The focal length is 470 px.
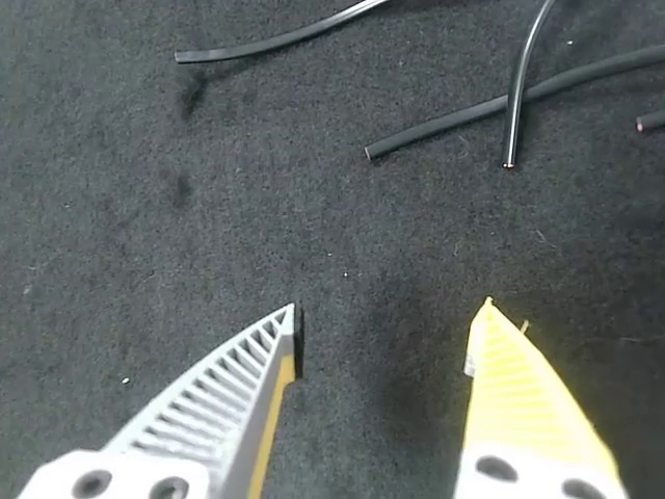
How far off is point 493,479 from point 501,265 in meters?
0.090

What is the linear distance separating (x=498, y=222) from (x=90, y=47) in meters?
0.202

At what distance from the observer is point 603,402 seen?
0.133m

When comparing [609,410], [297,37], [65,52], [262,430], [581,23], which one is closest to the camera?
[262,430]

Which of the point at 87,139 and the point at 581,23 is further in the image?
the point at 87,139

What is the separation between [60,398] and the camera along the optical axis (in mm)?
181

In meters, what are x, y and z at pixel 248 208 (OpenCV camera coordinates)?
(-0.028, -0.013, 0.180)

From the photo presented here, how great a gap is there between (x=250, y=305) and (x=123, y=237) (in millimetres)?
64

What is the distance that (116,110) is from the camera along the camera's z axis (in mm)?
211

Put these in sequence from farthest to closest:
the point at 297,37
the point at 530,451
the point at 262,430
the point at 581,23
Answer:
1. the point at 297,37
2. the point at 581,23
3. the point at 262,430
4. the point at 530,451

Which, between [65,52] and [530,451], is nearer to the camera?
[530,451]

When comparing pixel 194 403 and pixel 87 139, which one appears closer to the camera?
pixel 194 403

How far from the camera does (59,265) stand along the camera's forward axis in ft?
0.648

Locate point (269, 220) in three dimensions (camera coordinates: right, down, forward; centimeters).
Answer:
(-1.9, -0.8, 17.6)

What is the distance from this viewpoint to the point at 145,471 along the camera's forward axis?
72mm

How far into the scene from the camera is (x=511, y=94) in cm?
16.1

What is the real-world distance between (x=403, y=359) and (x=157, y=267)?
0.100m

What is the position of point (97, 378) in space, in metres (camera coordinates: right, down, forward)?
(-0.085, 0.051, 0.179)

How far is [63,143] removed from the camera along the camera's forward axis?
214mm

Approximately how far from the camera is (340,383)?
0.154 m

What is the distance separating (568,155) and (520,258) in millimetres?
37

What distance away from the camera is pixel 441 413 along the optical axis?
0.471 feet

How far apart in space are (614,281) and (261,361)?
10.6 centimetres
